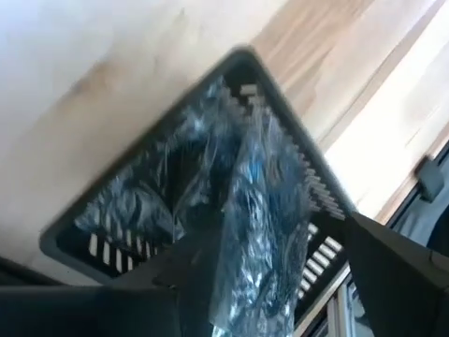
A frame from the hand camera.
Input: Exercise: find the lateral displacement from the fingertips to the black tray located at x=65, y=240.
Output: left: 86 mm
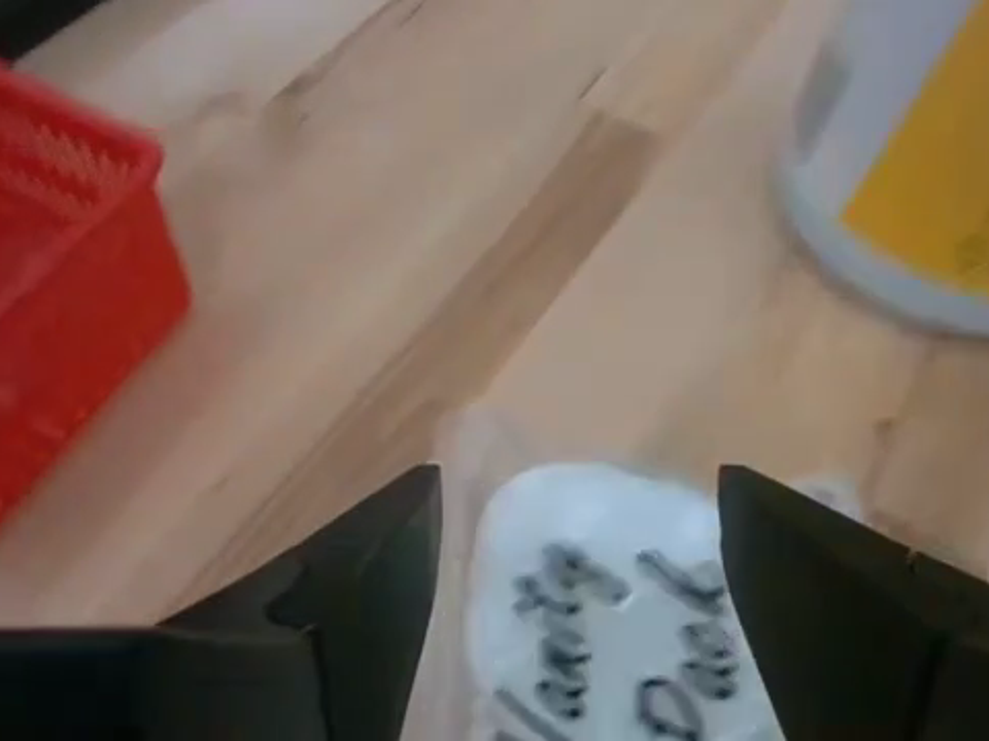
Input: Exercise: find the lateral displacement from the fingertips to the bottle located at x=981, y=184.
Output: right: 92 mm
